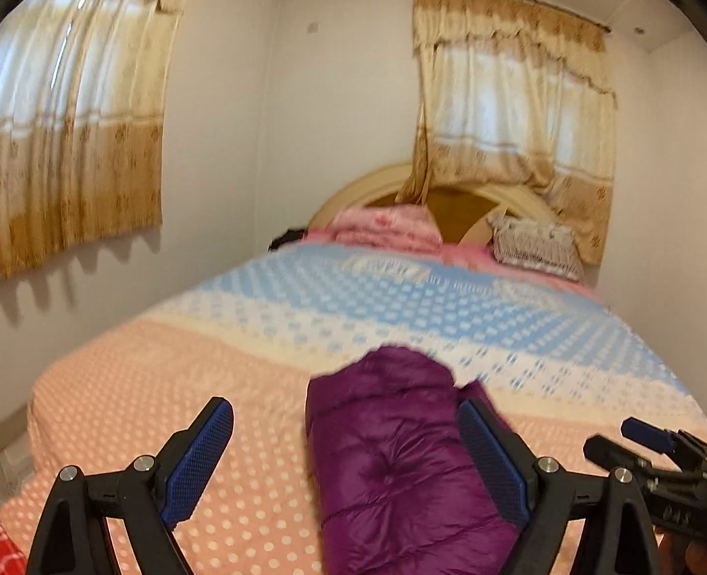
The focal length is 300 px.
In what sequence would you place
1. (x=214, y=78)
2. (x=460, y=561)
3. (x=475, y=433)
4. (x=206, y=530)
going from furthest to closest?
(x=214, y=78)
(x=206, y=530)
(x=460, y=561)
(x=475, y=433)

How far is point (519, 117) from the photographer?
147.3 centimetres

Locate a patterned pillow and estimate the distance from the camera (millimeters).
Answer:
(538, 244), 1515 millimeters

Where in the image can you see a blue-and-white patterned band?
(390, 297)

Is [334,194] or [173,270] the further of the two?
[334,194]

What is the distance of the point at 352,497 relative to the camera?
0.683ft

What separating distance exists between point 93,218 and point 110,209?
106 mm

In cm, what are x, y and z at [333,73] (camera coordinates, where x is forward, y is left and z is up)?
(179.4, 12.8, 155.6)

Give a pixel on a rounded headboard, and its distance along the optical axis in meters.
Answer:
[468,207], 1.777 meters

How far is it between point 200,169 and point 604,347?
2.140 meters

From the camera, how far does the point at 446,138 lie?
168.8 cm

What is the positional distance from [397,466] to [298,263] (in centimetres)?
96.5

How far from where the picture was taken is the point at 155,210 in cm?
131.1

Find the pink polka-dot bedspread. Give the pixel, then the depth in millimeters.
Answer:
[242,468], 287 millimeters

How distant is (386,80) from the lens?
171.8 cm

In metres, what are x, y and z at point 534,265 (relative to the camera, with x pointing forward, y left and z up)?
(1.466, -0.996, 0.143)

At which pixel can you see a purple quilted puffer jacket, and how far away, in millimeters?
[400, 474], 225 millimeters

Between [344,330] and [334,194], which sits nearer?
[344,330]

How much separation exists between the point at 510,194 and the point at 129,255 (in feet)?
7.246

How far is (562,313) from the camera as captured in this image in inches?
35.28

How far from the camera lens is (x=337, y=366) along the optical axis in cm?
52.2

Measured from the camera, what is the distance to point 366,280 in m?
1.000
